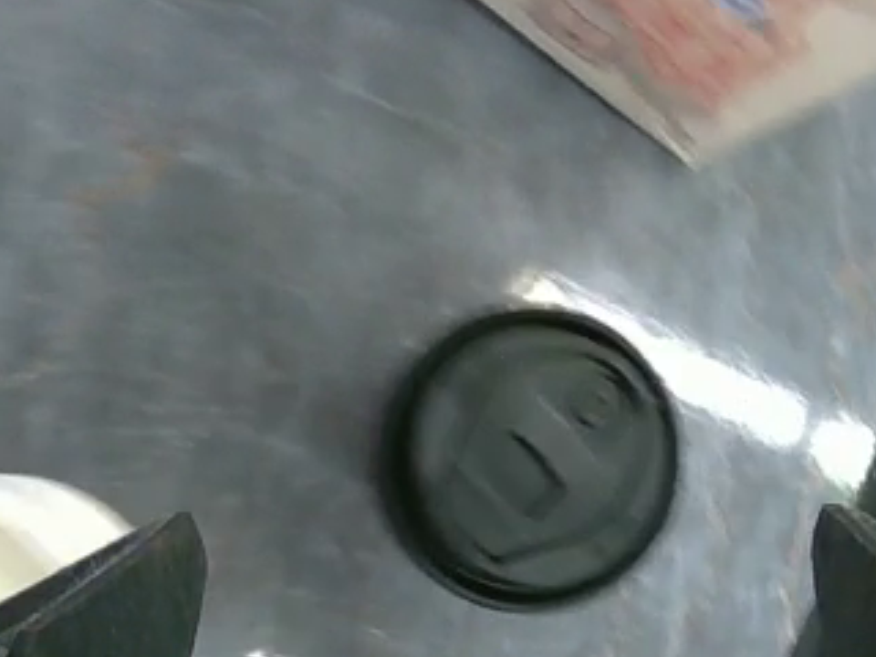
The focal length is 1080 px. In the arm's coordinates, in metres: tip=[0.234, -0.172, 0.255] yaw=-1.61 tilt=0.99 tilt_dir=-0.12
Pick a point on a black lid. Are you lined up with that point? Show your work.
Black lid: at (529, 464)
Spot straight below the gripper: (449, 531)
Error right in the image ≈ 0.022 m
Error up in the image ≈ 0.019 m
Image right, in the arm's axes = (cos(yaw), sin(yaw)) = (cos(-1.61), sin(-1.61)) = (-0.039, -0.999)
Image up, in the arm's axes = (-sin(yaw), cos(yaw)) = (0.999, -0.039)
Move = error right · image right + error up · image up = 0.022 · (-0.039, -0.999) + 0.019 · (0.999, -0.039) = (0.018, -0.023) m
Goal = tip + move = (0.234, -0.172) + (0.018, -0.023) = (0.252, -0.195) m
Distance to move = √(0.018² + (-0.023)²) = 0.029 m
Lined up (within 0.02 m)? 0.029 ≥ 0.02, so no
